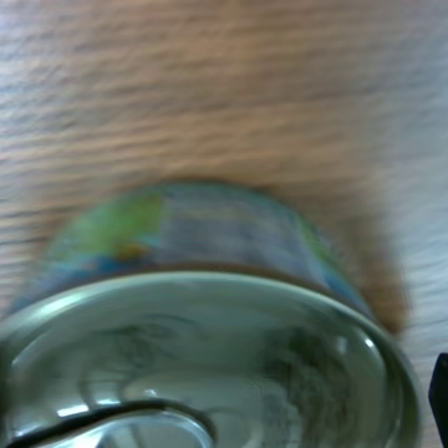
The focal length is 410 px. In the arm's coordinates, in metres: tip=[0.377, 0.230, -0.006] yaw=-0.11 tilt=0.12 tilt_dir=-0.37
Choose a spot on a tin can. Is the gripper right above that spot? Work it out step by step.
Tin can: at (188, 336)
Going straight down, the gripper lands at: (235, 370)
Gap right in the picture ≈ -0.010 m
Gap up in the picture ≈ 0.020 m
Picture right, in the arm's axes = (cos(yaw), sin(yaw)) = (cos(-0.11), sin(-0.11)) = (0.994, -0.110)
Picture up, in the arm's axes = (-sin(yaw), cos(yaw)) = (0.110, 0.994)
Move = gap right * picture right + gap up * picture up = -0.010 * (0.994, -0.110) + 0.020 * (0.110, 0.994) = (-0.008, 0.021) m
Goal = tip + move = (0.377, 0.230) + (-0.008, 0.021) = (0.369, 0.251) m
Distance to move = sqrt((-0.008)^2 + 0.021^2) = 0.022 m
Lined up (within 0.02 m)? 0.022 >= 0.02, so no
